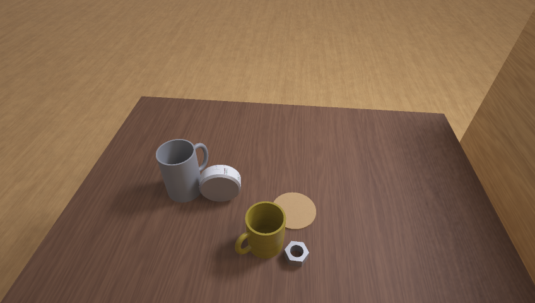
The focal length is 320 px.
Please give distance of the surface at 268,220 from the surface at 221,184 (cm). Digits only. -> 11.8
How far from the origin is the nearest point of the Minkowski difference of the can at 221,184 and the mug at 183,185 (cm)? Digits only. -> 0.4
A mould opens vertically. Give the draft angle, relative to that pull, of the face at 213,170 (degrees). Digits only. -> 77
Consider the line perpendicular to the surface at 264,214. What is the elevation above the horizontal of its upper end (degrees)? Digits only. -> 1
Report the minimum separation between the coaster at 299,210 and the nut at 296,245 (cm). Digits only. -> 3.7
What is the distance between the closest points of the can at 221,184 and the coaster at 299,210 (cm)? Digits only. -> 7.4
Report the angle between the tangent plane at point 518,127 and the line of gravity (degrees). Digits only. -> 0
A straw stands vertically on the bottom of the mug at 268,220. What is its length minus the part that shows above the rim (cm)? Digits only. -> 7.9
